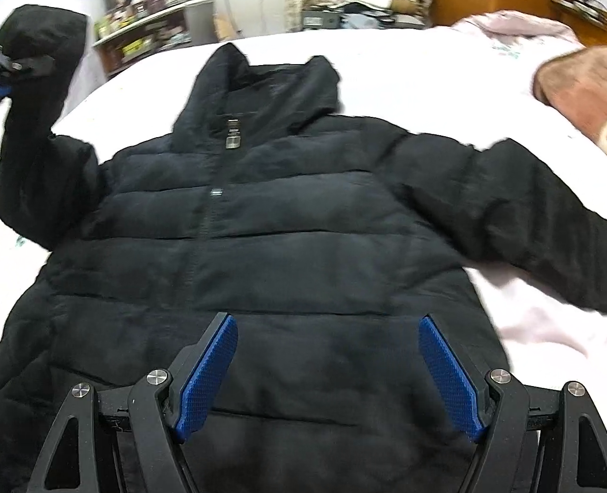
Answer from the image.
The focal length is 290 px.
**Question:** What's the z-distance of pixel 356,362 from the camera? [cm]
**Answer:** Along the camera's viewing axis, pixel 356,362 is 14.9 cm out.

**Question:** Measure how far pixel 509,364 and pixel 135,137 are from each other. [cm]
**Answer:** Measured in 3D, the distance from pixel 509,364 to pixel 135,137 is 57.8 cm.

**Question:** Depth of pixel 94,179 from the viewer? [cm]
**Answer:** Pixel 94,179 sits 27.0 cm from the camera.

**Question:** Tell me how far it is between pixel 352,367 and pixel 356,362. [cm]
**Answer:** The vector from pixel 352,367 to pixel 356,362 has a length of 0.4 cm.

